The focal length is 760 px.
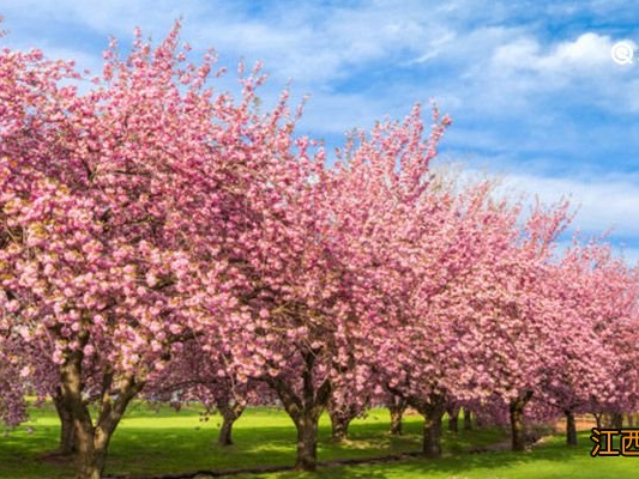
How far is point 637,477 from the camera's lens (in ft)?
110

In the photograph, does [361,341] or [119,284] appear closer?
[119,284]

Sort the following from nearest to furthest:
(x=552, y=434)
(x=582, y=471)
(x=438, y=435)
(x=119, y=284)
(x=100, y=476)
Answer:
(x=119, y=284), (x=100, y=476), (x=582, y=471), (x=438, y=435), (x=552, y=434)

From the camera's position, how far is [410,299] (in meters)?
28.1

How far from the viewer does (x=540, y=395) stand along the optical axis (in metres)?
49.7

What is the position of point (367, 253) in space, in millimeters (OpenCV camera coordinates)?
(1510, 434, 23777)

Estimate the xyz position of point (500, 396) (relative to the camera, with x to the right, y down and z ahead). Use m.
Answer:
(9.80, 8.53, 40.79)

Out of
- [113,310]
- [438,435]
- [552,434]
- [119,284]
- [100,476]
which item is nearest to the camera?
[119,284]

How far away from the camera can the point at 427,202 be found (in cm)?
3377

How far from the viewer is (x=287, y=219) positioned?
68.4 feet

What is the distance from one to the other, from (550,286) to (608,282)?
1124 centimetres

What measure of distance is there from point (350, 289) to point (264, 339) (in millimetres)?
4606

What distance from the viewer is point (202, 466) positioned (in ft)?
118

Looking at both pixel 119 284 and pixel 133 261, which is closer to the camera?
pixel 119 284

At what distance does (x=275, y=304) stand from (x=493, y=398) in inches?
1085

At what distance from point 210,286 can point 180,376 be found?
17.6m

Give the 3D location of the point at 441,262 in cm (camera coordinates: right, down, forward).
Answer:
(544, 104, 3355)

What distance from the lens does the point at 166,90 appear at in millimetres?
23465

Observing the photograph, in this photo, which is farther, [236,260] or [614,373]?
[614,373]

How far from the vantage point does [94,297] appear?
16.2 m

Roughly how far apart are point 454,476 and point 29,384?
679 inches

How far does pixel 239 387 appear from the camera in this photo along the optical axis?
118ft

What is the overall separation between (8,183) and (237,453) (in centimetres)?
2765
